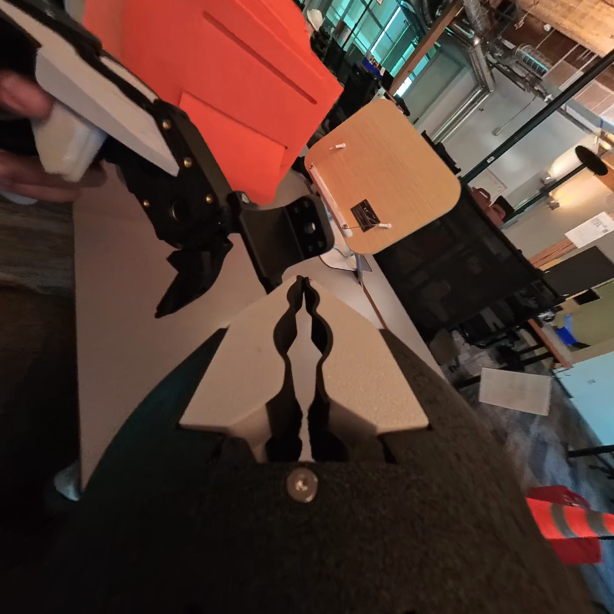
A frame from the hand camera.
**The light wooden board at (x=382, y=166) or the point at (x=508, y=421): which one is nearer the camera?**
Should be the light wooden board at (x=382, y=166).

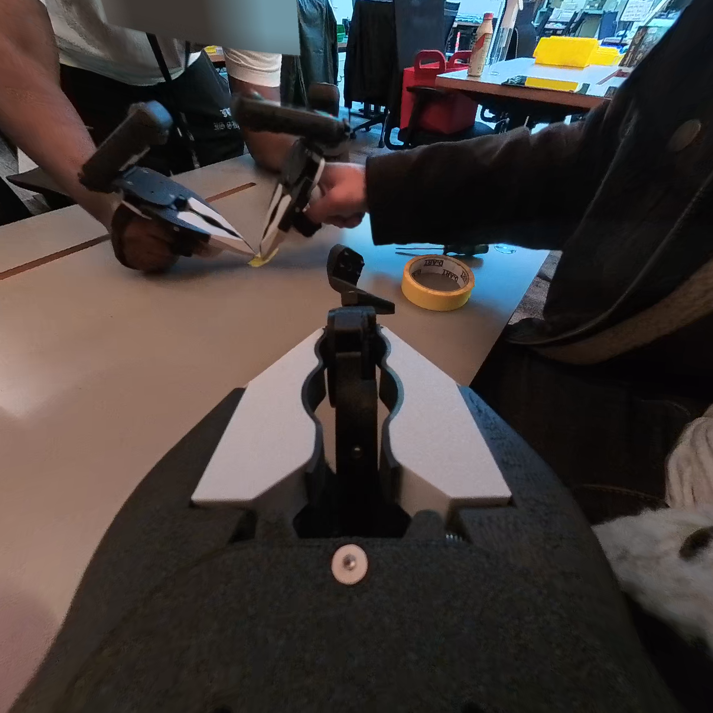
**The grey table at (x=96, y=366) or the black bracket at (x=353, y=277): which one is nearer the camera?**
Should be the black bracket.

